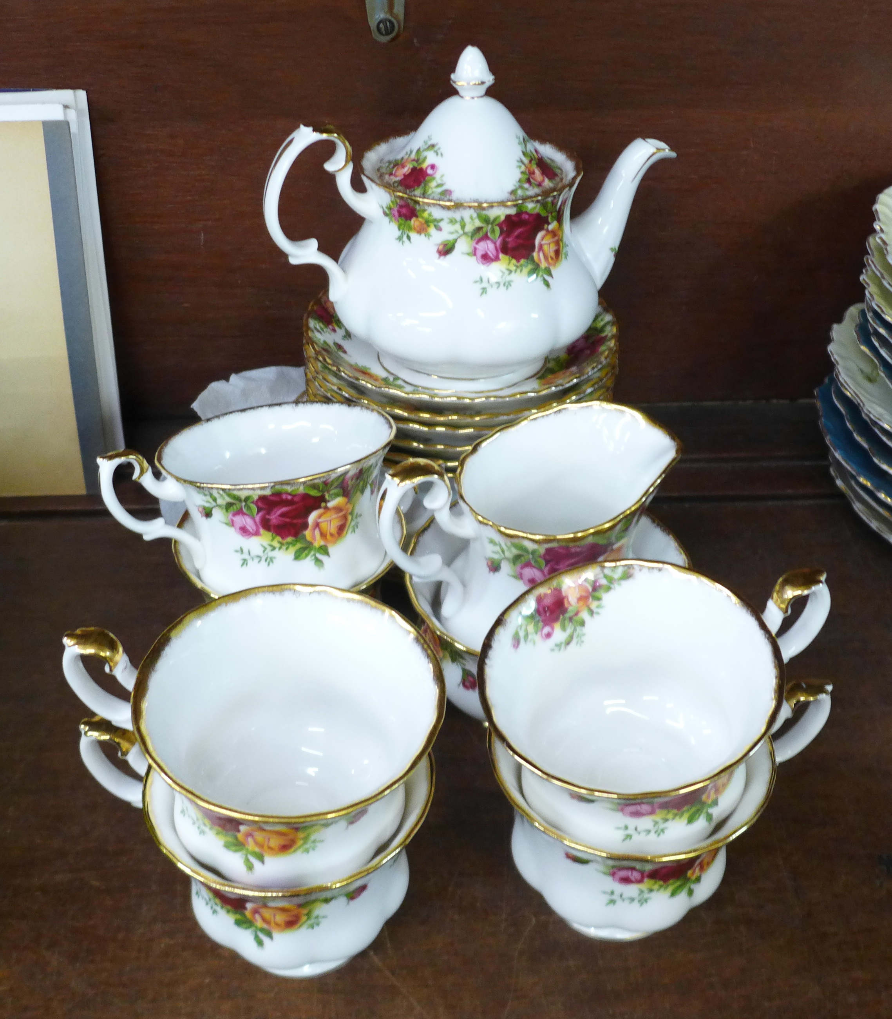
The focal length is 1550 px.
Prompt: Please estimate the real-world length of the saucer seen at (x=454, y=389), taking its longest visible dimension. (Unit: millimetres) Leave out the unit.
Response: 139

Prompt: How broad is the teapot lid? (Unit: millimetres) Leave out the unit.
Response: 92

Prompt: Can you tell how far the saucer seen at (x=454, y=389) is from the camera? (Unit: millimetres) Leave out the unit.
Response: 726

